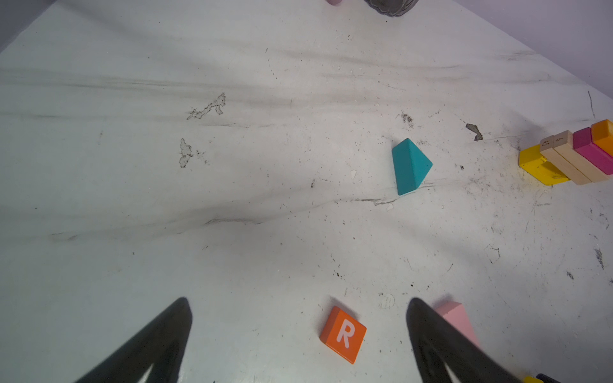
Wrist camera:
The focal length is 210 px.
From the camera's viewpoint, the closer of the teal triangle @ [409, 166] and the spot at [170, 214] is the spot at [170, 214].
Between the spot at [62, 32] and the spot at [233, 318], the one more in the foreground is the spot at [233, 318].
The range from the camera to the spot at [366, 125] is eleven inches.
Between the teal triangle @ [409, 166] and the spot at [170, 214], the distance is ten inches.
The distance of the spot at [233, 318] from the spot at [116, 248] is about four inches.
